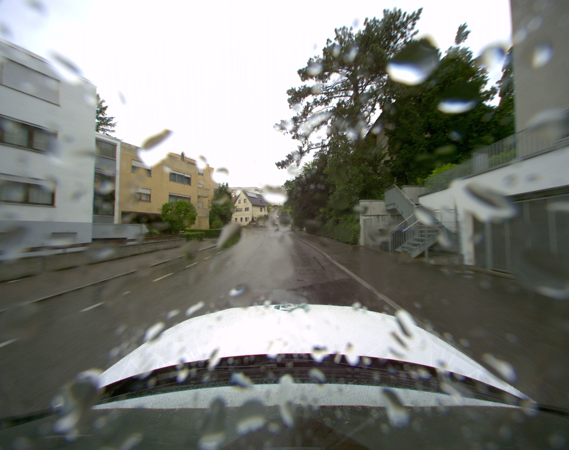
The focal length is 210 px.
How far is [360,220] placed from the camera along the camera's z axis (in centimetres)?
1328

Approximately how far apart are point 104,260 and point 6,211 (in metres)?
6.63

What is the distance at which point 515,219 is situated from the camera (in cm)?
636

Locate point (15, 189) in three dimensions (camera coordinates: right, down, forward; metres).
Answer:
(-13.55, -1.67, 10.58)

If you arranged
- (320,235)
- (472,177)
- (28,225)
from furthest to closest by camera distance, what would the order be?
(320,235) > (28,225) > (472,177)

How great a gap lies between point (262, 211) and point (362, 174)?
57.9 metres

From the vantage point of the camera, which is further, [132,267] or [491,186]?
[132,267]

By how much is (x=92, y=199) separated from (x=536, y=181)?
19.7 meters

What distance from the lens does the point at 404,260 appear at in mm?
8169

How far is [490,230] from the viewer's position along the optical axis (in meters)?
7.21

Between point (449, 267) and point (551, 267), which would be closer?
point (551, 267)

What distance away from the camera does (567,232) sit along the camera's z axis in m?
5.11

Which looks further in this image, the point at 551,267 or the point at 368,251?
the point at 368,251

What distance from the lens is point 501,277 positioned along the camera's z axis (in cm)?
612

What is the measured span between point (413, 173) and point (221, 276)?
47.0 ft

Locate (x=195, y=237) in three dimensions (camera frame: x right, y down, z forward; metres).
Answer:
(-7.85, 1.13, 18.06)

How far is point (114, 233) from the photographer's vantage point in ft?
55.3

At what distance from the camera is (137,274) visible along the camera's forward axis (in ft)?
22.6

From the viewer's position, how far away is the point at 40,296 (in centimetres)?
469

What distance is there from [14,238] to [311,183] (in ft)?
78.3

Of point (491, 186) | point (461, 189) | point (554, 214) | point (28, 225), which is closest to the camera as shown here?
point (554, 214)

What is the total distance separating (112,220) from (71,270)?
16492 mm

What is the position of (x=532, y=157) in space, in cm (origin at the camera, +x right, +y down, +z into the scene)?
(642, -172, 561)
